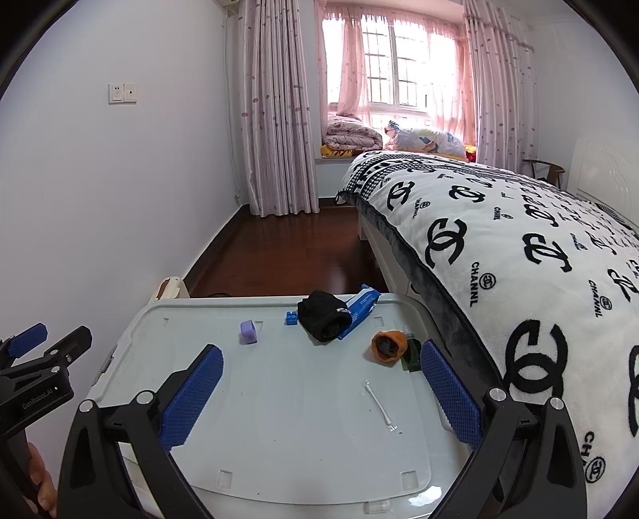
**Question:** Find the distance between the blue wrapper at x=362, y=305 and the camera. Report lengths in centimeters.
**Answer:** It's roughly 43.6 centimeters from the lens.

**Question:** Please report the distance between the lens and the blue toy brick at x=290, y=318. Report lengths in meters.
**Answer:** Maybe 0.443 meters.

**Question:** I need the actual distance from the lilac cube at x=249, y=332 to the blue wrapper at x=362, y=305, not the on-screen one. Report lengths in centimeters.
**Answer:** It's about 20.2 centimeters.

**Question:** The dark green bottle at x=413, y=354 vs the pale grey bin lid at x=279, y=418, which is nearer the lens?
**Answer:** the pale grey bin lid

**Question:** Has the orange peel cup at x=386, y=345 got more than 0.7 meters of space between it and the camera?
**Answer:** no

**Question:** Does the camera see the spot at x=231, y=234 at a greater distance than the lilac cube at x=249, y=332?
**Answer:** yes

